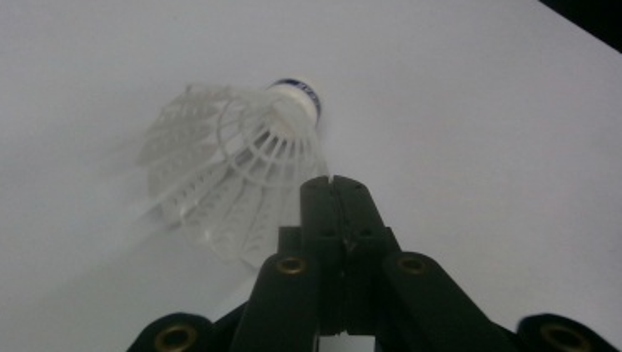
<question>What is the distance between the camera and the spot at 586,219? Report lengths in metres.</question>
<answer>0.188 m</answer>
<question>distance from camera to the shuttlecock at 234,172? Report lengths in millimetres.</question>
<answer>129 mm</answer>
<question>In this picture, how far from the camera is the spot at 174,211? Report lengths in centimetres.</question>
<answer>12.0 cm</answer>
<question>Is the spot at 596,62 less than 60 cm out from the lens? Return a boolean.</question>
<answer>true</answer>
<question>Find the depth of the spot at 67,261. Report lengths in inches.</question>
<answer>4.6 in</answer>
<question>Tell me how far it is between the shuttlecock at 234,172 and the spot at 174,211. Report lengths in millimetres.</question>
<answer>24 mm</answer>
